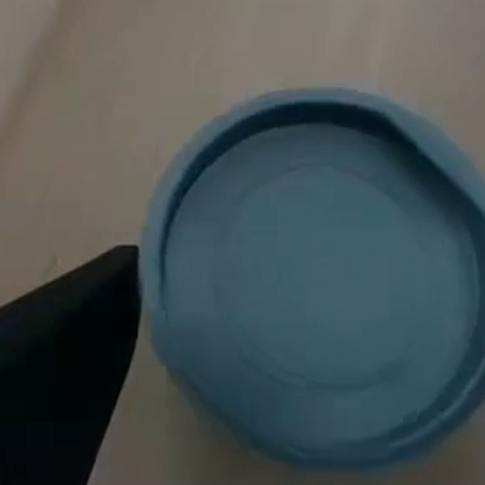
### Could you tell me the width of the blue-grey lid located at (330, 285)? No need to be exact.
roughly 7 centimetres

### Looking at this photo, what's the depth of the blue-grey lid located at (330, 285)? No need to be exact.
roughly 10 centimetres

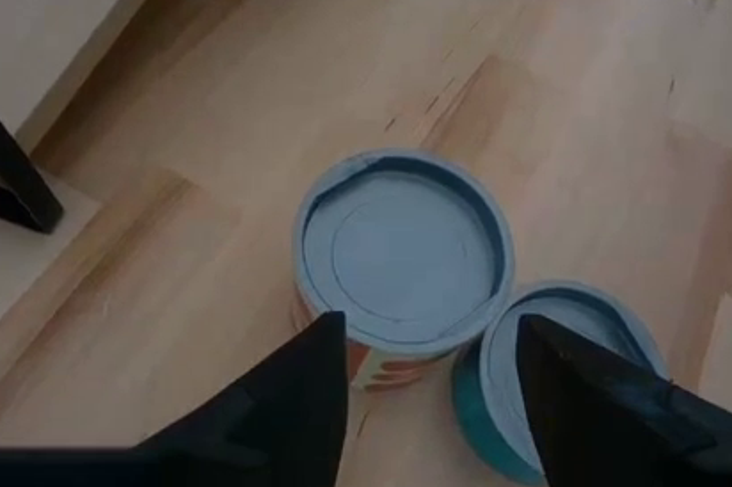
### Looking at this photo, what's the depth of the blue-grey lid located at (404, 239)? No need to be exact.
roughly 18 centimetres

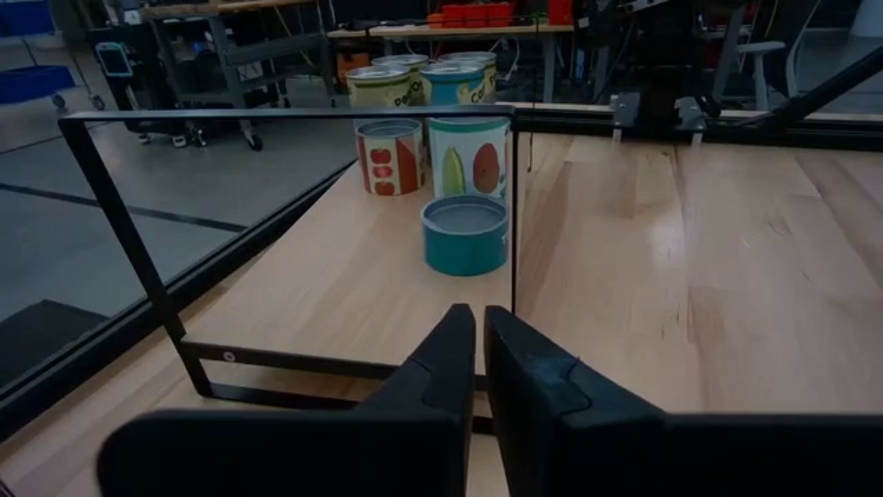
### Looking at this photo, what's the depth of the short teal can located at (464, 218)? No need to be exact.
roughly 32 centimetres

